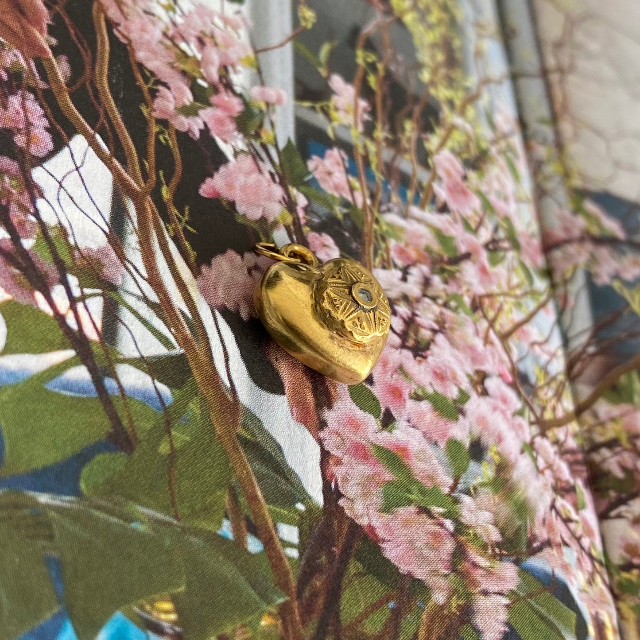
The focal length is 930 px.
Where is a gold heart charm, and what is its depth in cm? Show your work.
Position in the image: (323, 312)
Edges: (256, 250), (376, 359)
Size in pixels = √((376 - 256)² + (359 - 250)²) = 162 px
Actual size ≈ 1.7 cm
Distance = focal length · actual size / size in pixels = 930 · 1.7 / 162 = 9.8 cm
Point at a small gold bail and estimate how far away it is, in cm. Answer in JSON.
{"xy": [287, 253], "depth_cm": 10.2}
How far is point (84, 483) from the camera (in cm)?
8.3
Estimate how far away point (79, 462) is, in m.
0.084
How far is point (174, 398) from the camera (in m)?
0.090
